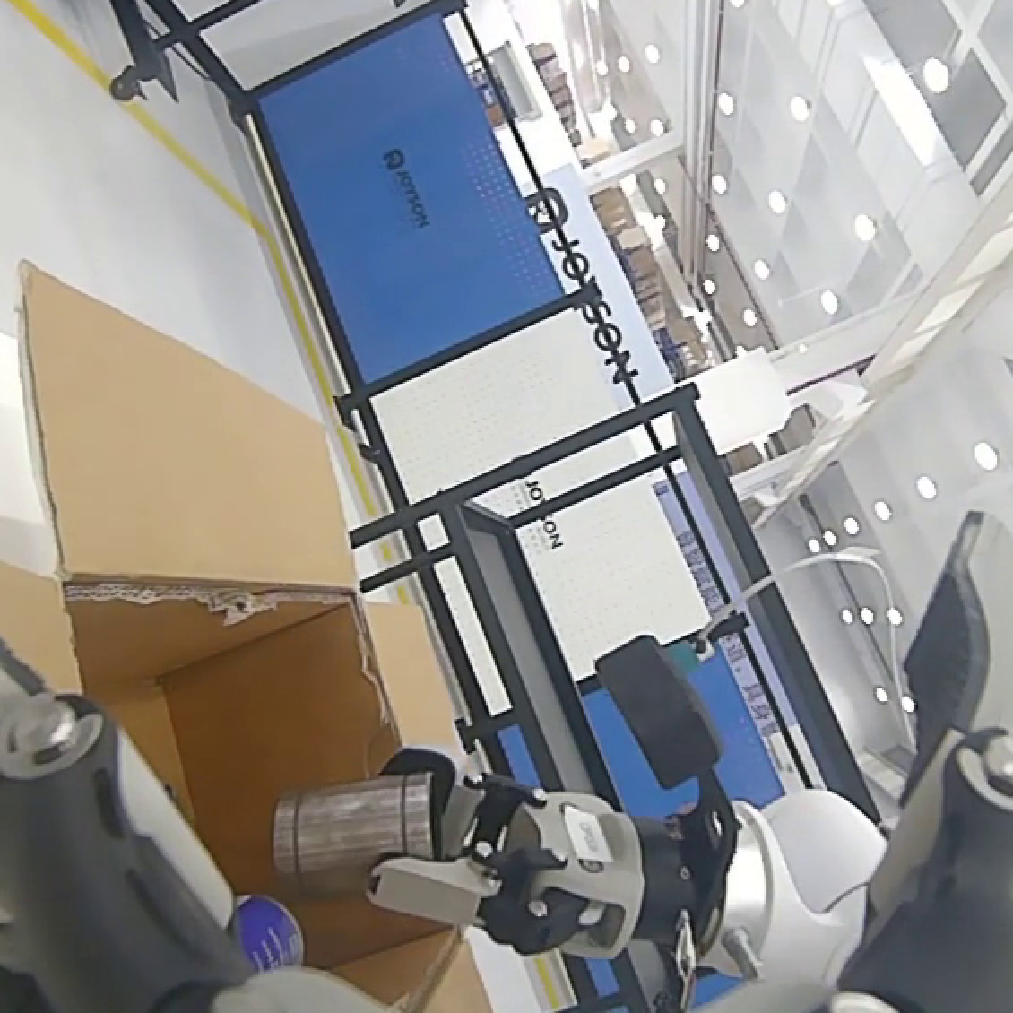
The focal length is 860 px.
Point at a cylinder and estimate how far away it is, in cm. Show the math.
Pixel: (336, 836)
Endpoints: (274, 851), (433, 823)
Size in the image = sqrt((433 - 274)**2 + (851 - 823)**2) = 161 px
True size ~ 7.0 cm
Depth = focal length * true size / size in the image = 860 * 7.0 / 161 = 37.4 cm
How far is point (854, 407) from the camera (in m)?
5.94
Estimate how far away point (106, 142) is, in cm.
240.4
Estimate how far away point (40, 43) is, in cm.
221.2
